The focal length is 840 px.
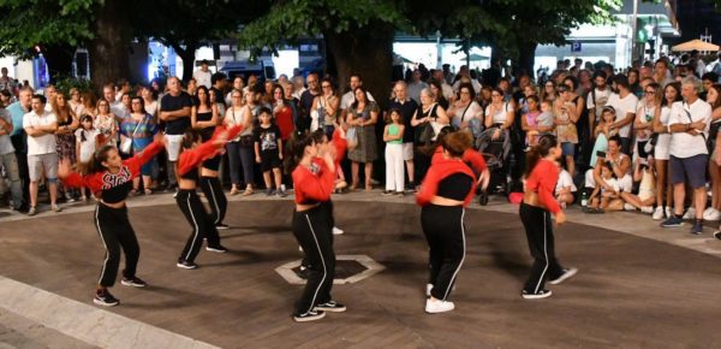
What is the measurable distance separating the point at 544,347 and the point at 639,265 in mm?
3122

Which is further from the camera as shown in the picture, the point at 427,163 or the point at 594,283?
the point at 427,163

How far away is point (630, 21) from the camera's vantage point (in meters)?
39.8

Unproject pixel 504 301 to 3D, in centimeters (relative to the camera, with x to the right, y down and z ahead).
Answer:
(137, 121, 802)

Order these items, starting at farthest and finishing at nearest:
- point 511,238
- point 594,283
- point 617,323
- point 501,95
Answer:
1. point 501,95
2. point 511,238
3. point 594,283
4. point 617,323

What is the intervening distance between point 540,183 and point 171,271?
14.0ft

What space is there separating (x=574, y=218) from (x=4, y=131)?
866cm

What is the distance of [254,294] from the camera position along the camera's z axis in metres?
8.46

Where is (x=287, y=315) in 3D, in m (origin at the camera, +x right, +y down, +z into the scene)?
(-0.67, 1.30, 7.72)

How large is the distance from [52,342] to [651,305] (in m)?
5.45

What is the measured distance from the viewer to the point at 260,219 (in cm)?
1243

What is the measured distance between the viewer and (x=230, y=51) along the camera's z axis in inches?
1578

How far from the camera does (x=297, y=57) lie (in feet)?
138

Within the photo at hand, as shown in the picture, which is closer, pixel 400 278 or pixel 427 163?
pixel 400 278

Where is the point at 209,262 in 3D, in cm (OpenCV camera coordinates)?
(-177, 104, 984)

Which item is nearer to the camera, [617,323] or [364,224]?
[617,323]

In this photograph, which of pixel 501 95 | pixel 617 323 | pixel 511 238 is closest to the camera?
pixel 617 323

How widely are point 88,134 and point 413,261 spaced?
688 cm

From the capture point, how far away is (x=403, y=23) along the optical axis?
47.5ft

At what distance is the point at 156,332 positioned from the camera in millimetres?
7320

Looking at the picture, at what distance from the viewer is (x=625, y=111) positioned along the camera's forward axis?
43.2ft

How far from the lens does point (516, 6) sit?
1571 cm

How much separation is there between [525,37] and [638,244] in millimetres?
7005
